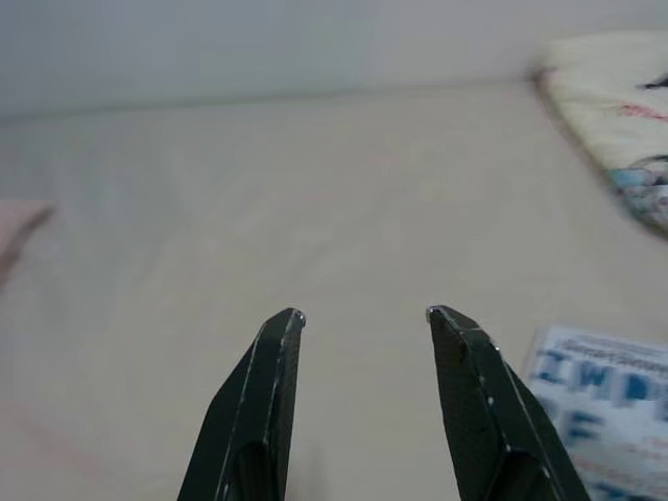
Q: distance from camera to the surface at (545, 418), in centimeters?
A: 7.0 cm
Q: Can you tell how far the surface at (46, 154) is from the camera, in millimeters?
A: 868 mm
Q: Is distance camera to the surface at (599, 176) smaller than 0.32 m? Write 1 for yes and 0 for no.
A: 0
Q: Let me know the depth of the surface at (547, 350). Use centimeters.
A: 46.0 cm
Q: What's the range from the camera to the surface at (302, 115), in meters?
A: 0.870 m
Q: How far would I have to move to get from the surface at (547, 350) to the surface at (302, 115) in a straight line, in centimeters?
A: 63.6 cm
